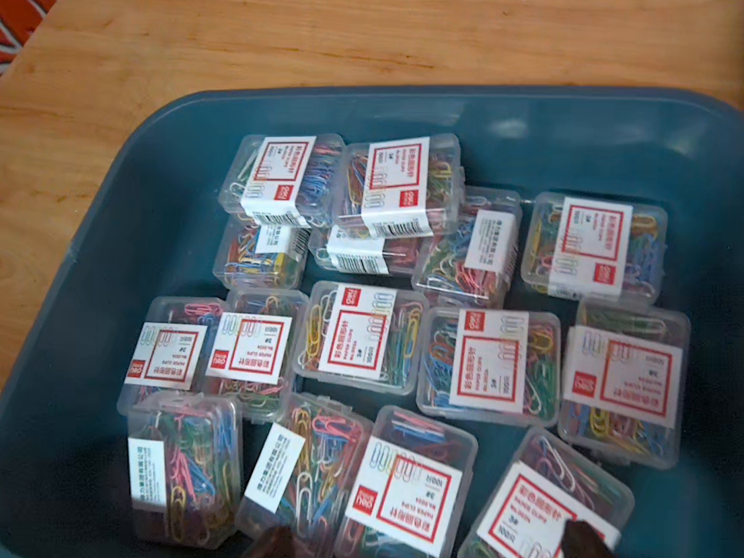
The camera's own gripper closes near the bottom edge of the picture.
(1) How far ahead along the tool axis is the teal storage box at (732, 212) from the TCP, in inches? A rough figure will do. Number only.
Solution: 6
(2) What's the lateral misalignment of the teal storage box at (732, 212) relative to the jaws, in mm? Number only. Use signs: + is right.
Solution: 139
